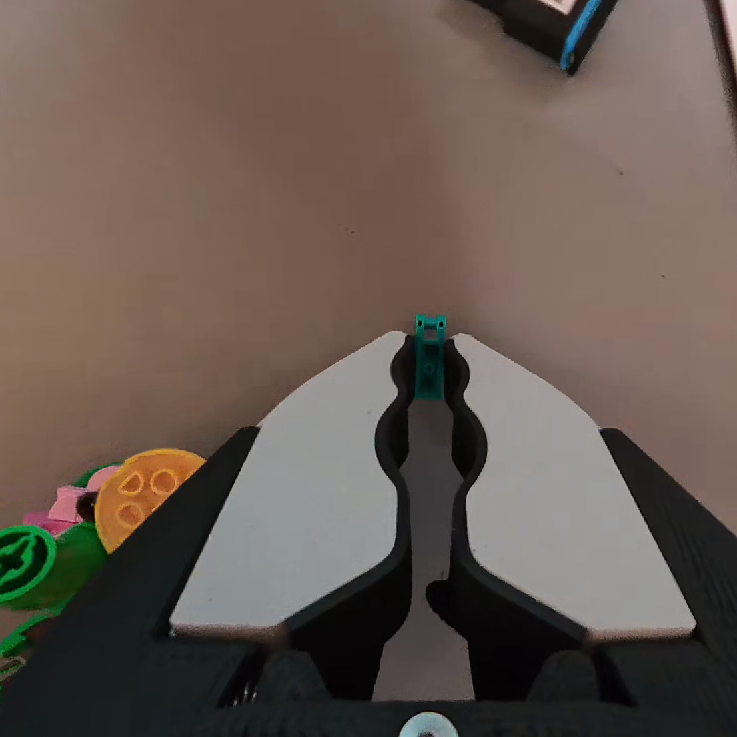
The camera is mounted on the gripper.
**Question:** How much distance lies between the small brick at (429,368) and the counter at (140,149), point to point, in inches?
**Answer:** 4.1 inches

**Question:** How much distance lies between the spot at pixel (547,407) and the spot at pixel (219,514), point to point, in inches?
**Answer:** 2.3 inches

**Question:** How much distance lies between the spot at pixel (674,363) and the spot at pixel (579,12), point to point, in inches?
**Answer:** 3.7 inches

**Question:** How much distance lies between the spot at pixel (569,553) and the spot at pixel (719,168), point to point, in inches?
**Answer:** 4.8 inches

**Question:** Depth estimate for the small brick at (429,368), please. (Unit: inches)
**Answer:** 5.7 inches

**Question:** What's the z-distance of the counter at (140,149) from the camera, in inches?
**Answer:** 6.5 inches

